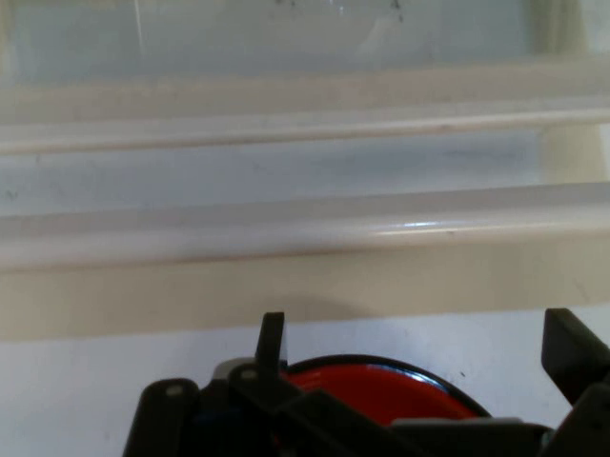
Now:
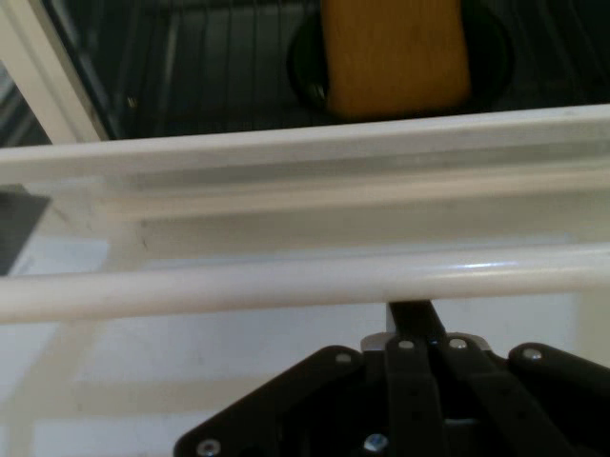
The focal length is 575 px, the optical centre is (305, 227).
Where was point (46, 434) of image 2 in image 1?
out of view
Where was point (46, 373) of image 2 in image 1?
out of view
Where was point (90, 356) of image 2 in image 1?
out of view
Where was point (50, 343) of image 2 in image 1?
out of view
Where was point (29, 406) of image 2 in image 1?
out of view
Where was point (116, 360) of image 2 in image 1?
out of view
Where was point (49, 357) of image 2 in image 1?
out of view
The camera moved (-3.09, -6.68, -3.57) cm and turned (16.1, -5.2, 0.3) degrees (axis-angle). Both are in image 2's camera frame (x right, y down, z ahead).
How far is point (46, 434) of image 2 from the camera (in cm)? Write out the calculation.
Same point in image 1: out of view, so can't triangulate
Estimated depth: about 38.8 cm
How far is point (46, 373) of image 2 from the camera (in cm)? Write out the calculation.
Same point in image 1: out of view, so can't triangulate
Estimated depth: about 41.4 cm
